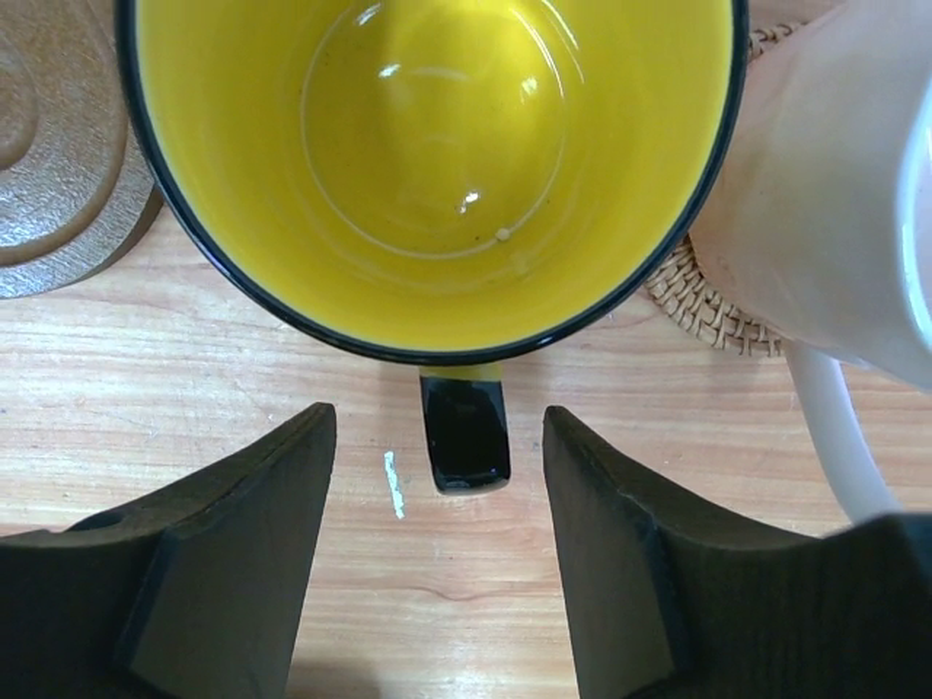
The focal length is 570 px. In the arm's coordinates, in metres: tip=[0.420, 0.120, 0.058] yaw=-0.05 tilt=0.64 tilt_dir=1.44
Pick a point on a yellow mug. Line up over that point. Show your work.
Yellow mug: at (439, 182)
Where the gripper would land: (435, 378)
Error right in the image ≈ 0.001 m
Error up in the image ≈ 0.061 m
Image right, in the arm's axes = (cos(yaw), sin(yaw)) = (cos(-0.05), sin(-0.05)) = (0.999, -0.050)
Image up, in the arm's axes = (-sin(yaw), cos(yaw)) = (0.050, 0.999)
Move = error right × image right + error up × image up = 0.001 × (0.999, -0.050) + 0.061 × (0.050, 0.999) = (0.004, 0.061) m
Target = tip + move = (0.420, 0.120) + (0.004, 0.061) = (0.424, 0.181) m
Distance to move = √(0.004² + 0.061²) = 0.061 m
Lined up to begin with (within 0.02 m)? 0.061 ≥ 0.02, so no
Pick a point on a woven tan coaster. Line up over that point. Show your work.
Woven tan coaster: at (677, 287)
Where the gripper would land: (435, 378)
Error right in the image ≈ 0.077 m
Error up in the image ≈ 0.031 m
Image right, in the arm's axes = (cos(yaw), sin(yaw)) = (cos(-0.05), sin(-0.05)) = (0.999, -0.050)
Image up, in the arm's axes = (-sin(yaw), cos(yaw)) = (0.050, 0.999)
Move = error right × image right + error up × image up = 0.077 × (0.999, -0.050) + 0.031 × (0.050, 0.999) = (0.078, 0.027) m
Target = tip + move = (0.420, 0.120) + (0.078, 0.027) = (0.498, 0.147) m
Distance to move = √(0.078² + 0.027²) = 0.083 m
Lined up to begin with (within 0.02 m)? 0.083 ≥ 0.02, so no
